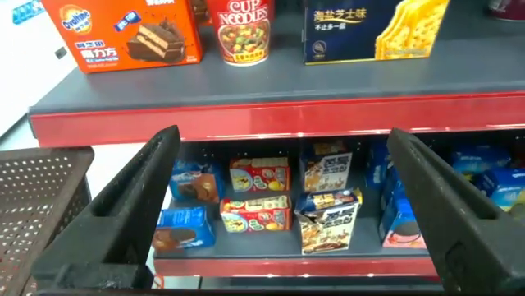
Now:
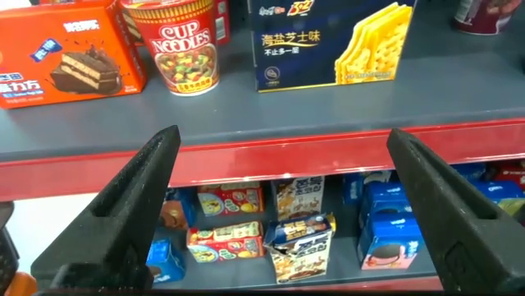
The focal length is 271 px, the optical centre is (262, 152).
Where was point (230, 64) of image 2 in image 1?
[278, 42]
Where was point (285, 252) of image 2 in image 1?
[314, 220]
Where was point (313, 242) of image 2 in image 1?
[340, 214]
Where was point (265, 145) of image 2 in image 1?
[314, 105]
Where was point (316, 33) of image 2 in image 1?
[362, 10]
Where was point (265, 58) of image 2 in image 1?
[314, 33]
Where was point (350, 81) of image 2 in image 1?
[388, 57]
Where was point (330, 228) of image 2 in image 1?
[357, 200]
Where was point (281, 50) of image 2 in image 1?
[330, 26]
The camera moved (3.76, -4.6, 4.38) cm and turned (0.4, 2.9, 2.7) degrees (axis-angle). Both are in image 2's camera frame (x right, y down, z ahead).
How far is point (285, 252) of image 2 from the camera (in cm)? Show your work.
In image 1: (314, 220)
Lens distortion: small
Corrected for the turn = (314, 220) rotated by (-0.4, -2.9, -2.7) degrees = (303, 219)
Disparity in y = 219 - 252 = -33 px
Pixels from centre = 219 - 152 = 67 px
Depth = (focal length × move down - pixels from centre × move ahead) / disparity = (271 × (-4.6) - 67 × 4.38) / (-33) = (-1246.6 - 293.46) / (-33) = -1540.06 / (-33) = 46.7 cm
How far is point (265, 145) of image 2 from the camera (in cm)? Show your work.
In image 1: (314, 105)
Lens distortion: small
Corrected for the turn = (314, 105) rotated by (-0.4, -2.9, -2.7) degrees = (298, 105)
Disparity in y = 105 - 145 = -40 px
Pixels from centre = 105 - 152 = -47 px
Depth = (focal length × move down - pixels from centre × move ahead) / disparity = (271 × (-4.6) - (-47) × 4.38) / (-40) = (-1246.6 - (-205.86)) / (-40) = -1040.74 / (-40) = 26.0 cm
